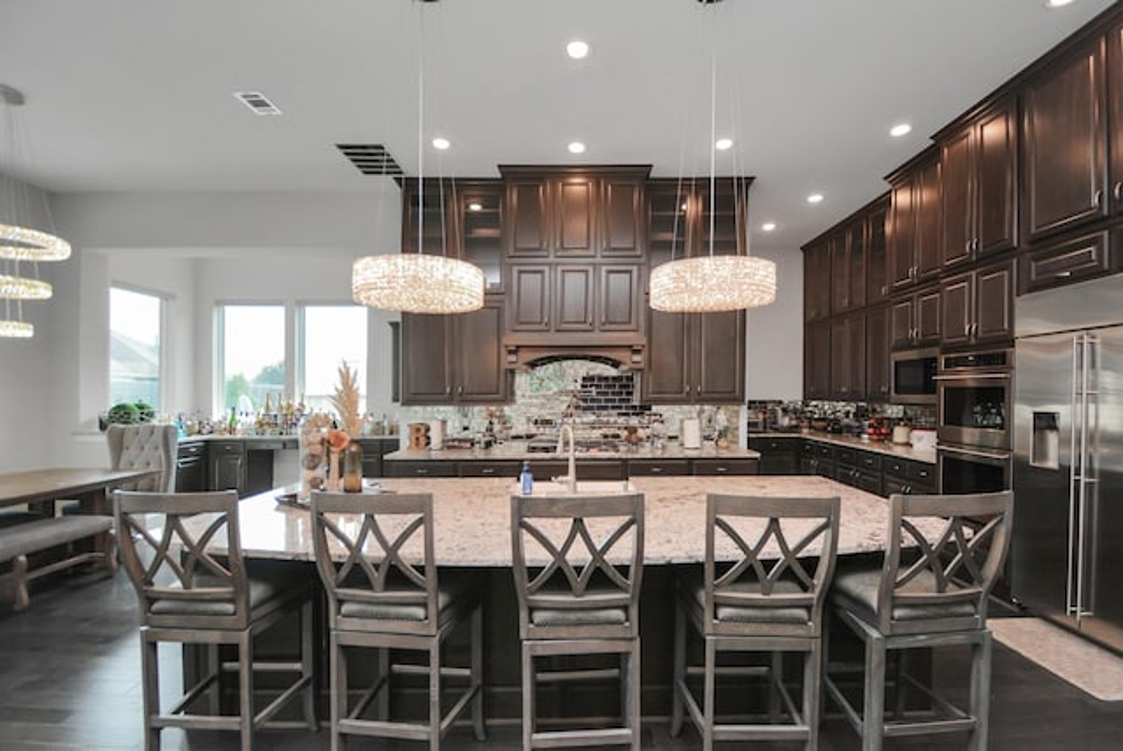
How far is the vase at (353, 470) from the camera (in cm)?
253.2
